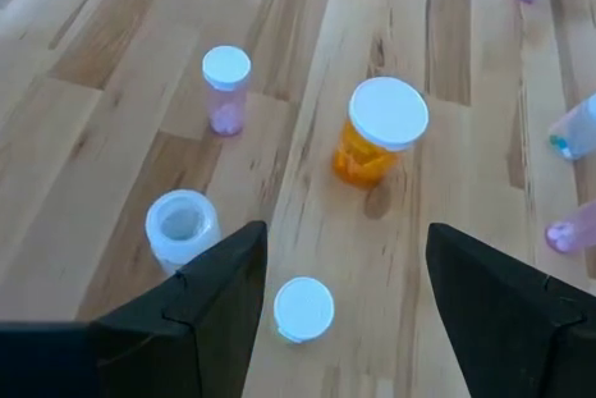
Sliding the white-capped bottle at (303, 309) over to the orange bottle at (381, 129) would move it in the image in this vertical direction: up.
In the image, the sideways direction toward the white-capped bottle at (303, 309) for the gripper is left.
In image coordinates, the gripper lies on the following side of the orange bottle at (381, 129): left.
